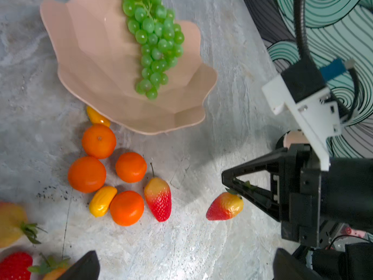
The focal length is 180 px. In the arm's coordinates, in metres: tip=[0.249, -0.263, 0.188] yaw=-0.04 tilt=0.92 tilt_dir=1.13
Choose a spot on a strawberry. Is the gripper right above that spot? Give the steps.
Strawberry: at (158, 198)
Where the gripper would land: (123, 239)
Gap right in the image ~ 0.037 m
Gap up in the image ~ 0.050 m
Image right, in the arm's axes = (cos(yaw), sin(yaw)) = (cos(-0.04), sin(-0.04)) = (0.999, -0.040)
Image up, in the arm's axes = (-sin(yaw), cos(yaw)) = (0.040, 0.999)
Move = gap right * image right + gap up * image up = 0.037 * (0.999, -0.040) + 0.050 * (0.040, 0.999) = (0.039, 0.048) m
Goal = tip + move = (0.249, -0.263) + (0.039, 0.048) = (0.288, -0.215) m
Distance to move = sqrt(0.039**2 + 0.048**2) = 0.062 m
Lined up (within 0.02 m)? 0.062 >= 0.02, so no
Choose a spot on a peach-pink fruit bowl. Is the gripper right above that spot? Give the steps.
Peach-pink fruit bowl: at (99, 56)
Where the gripper would land: (123, 239)
Gap right in the image ~ -0.068 m
Gap up in the image ~ 0.250 m
Image right, in the arm's axes = (cos(yaw), sin(yaw)) = (cos(-0.04), sin(-0.04)) = (0.999, -0.040)
Image up, in the arm's axes = (-sin(yaw), cos(yaw)) = (0.040, 0.999)
Move = gap right * image right + gap up * image up = -0.068 * (0.999, -0.040) + 0.250 * (0.040, 0.999) = (-0.058, 0.252) m
Goal = tip + move = (0.249, -0.263) + (-0.058, 0.252) = (0.191, -0.011) m
Distance to move = sqrt((-0.058)**2 + 0.252**2) = 0.259 m
Lined up (within 0.02 m)? 0.259 >= 0.02, so no
